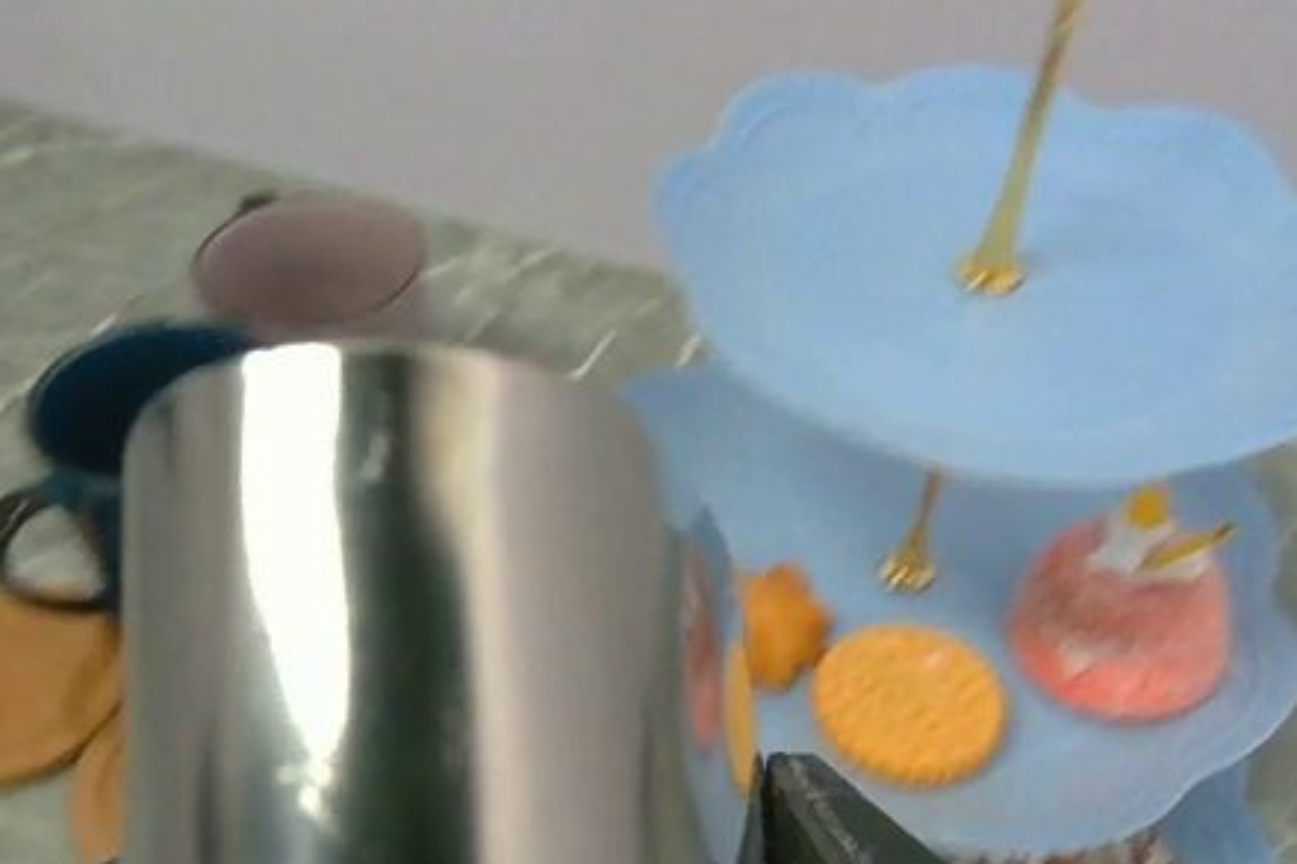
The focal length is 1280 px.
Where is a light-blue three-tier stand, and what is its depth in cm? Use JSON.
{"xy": [1027, 240], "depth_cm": 29.6}
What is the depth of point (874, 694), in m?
0.32
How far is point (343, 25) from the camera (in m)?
0.63
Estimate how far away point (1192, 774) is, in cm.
30.9
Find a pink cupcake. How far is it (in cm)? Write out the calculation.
Location: (1121, 626)
Edges: (1015, 604), (1227, 604)
Span in pixels = 1227 - 1015 = 212 px
Actual span ≈ 5.2 cm
Distance = focal length × actual span / span in pixels = 1280 × 5.2 / 212 = 31.4 cm
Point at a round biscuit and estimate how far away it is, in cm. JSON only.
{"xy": [906, 700], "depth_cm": 32.2}
